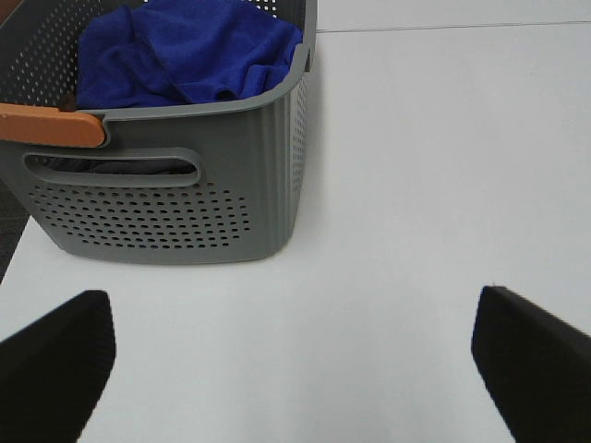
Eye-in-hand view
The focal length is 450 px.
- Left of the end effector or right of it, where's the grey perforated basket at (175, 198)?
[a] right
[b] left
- b
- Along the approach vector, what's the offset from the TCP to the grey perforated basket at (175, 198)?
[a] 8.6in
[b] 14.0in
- a
